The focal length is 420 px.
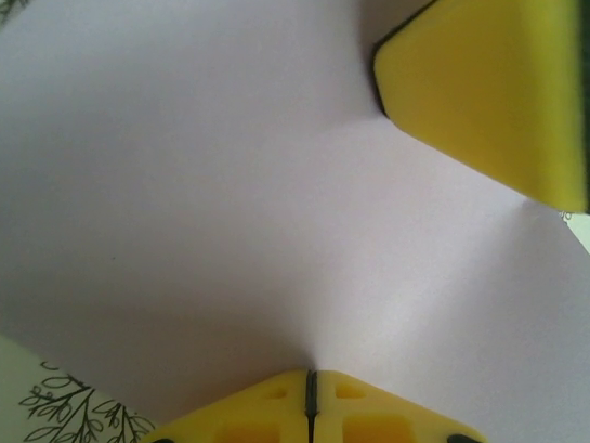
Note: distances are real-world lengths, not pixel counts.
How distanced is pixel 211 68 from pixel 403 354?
77 millimetres

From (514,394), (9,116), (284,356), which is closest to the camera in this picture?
(9,116)

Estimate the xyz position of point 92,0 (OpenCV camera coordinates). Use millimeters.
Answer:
(-31, -33, 65)

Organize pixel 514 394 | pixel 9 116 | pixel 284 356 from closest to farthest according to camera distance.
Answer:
1. pixel 9 116
2. pixel 284 356
3. pixel 514 394

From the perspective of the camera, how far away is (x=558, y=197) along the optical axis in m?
0.058

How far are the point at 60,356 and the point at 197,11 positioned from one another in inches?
2.49

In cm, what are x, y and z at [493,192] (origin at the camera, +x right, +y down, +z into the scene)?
(5.0, -0.7, 10.6)

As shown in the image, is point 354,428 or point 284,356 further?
point 284,356

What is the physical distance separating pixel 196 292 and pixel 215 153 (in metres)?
0.026

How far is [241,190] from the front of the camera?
3.14 inches

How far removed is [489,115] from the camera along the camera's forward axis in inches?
2.40

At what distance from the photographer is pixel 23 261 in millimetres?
68

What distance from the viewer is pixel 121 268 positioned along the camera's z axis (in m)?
0.074

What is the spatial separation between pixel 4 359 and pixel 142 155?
0.133 feet

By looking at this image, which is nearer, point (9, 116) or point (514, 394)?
point (9, 116)

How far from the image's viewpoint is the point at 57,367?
0.237 ft

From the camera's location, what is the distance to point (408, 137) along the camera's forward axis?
0.304ft

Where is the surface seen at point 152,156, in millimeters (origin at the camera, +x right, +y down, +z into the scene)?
(-24, -11, 73)

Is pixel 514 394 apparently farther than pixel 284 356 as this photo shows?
Yes

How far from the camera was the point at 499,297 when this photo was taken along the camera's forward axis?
0.112 meters

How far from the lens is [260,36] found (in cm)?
7.6

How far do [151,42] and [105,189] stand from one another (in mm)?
25

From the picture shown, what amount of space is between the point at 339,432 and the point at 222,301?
3.2cm
